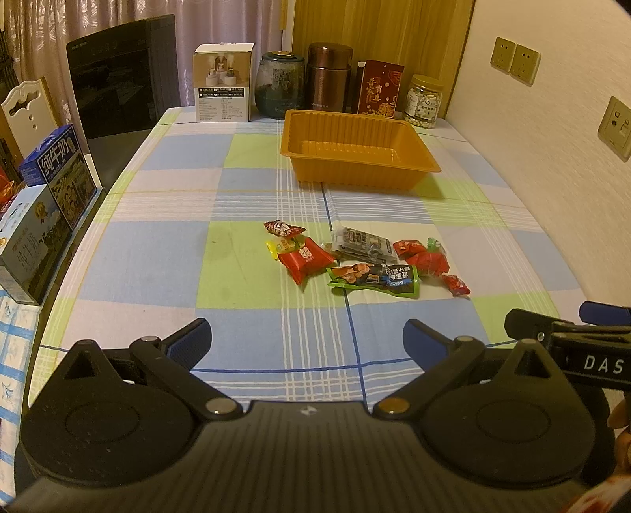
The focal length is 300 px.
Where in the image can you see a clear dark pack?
(365, 245)

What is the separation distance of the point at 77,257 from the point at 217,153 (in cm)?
32.9

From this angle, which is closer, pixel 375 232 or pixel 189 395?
pixel 189 395

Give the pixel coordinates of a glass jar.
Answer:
[281, 85]

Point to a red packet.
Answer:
(379, 89)

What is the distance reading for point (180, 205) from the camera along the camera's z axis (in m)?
0.431

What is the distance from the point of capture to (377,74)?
0.625 m

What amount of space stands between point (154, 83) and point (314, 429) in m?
0.958

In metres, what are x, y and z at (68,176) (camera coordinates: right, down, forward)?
(-0.745, -0.225, 0.670)

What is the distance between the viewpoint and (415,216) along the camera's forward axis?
0.459 meters

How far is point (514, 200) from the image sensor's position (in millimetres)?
535

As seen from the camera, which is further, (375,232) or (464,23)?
(464,23)

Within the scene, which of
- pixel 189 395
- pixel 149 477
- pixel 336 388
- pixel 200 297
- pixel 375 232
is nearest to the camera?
pixel 149 477

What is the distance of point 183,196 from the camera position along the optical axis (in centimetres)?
44.5

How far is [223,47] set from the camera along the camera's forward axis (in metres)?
0.535

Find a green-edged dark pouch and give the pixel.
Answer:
[375,280]

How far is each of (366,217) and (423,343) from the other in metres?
0.348

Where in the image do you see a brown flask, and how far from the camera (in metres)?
(329, 77), 0.622 metres

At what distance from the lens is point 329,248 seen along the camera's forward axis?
38.8cm

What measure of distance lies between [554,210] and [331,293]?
506 mm

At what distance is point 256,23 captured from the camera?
3.779 ft

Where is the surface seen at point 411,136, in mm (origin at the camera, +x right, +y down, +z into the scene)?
(212, -231, 548)

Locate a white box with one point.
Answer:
[223,81]
